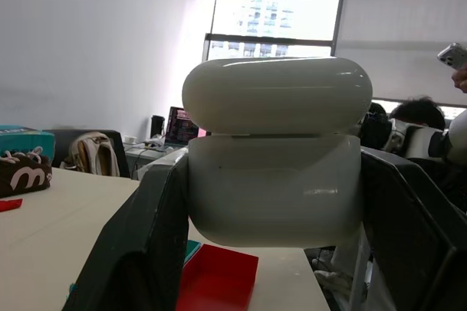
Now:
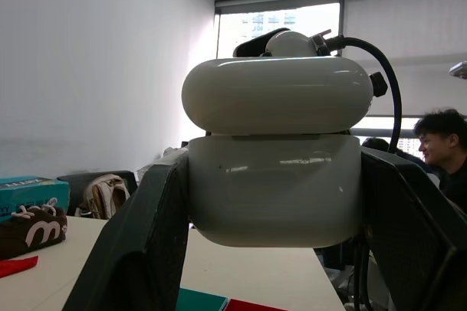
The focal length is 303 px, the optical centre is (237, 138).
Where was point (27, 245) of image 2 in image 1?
[12, 188]
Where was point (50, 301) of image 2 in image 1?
[35, 236]
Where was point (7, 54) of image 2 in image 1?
out of view
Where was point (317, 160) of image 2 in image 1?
moved
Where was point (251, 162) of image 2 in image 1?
moved
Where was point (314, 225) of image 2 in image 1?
on the gripper
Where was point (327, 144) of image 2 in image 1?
on the gripper
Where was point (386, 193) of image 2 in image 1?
on the gripper
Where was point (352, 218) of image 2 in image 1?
on the gripper
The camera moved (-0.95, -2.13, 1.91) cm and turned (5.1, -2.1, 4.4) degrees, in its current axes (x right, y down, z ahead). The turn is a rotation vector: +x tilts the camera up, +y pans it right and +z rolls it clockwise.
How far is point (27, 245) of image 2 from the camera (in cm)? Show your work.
Match in image 1: (12, 188)
Lens distortion: small
Corrected for the turn = (12, 188) rotated by (-5.1, 2.1, -4.4) degrees = (30, 231)
Disparity in y = 231 - 245 = -14 px
Pixels from centre = 231 - 138 = 93 px
Depth = (focal length * move down - pixels from centre * move ahead) / disparity = (303 * (-2.13) - 93 * 1.91) / (-14) = (-645.39 - 177.63) / (-14) = -823.02 / (-14) = 58.8 cm
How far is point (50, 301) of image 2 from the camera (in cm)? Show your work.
Match in image 1: (35, 236)
Lens distortion: small
Corrected for the turn = (35, 236) rotated by (-5.1, 2.1, -4.4) degrees = (53, 279)
Disparity in y = 279 - 301 = -22 px
Pixels from centre = 279 - 138 = 141 px
Depth = (focal length * move down - pixels from centre * move ahead) / disparity = (303 * (-2.13) - 141 * 1.91) / (-22) = (-645.39 - 269.31) / (-22) = -914.7 / (-22) = 41.6 cm
